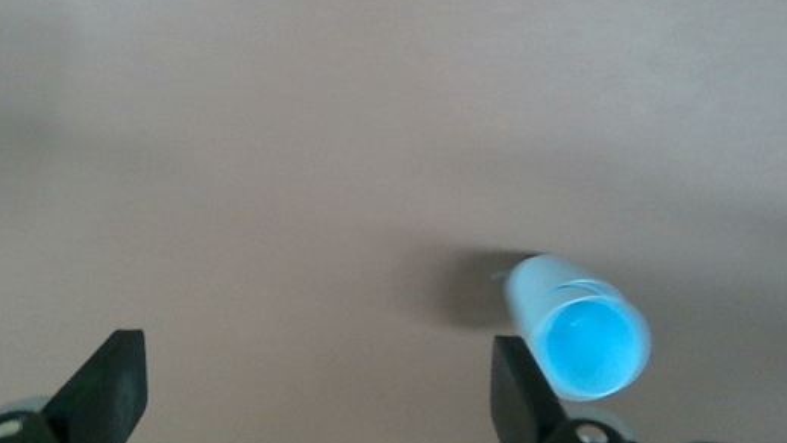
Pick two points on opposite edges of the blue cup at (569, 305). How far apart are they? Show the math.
Actual size ≈ 12.7 cm
Endpoints: (540, 255), (618, 388)
Size in pixels = √((618 − 540)² + (388 − 255)²) = 154 px
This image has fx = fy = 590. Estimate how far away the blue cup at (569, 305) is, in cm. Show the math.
Depth = focal length × actual size / size in pixels = 590 × 12.7 / 154 = 48.7 cm
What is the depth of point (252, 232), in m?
0.519
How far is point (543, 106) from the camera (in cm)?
50.4
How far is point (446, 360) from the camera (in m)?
0.546
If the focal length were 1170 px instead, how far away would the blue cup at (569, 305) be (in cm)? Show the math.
Depth = focal length × actual size / size in pixels = 1170 × 12.7 / 154 = 96.5 cm
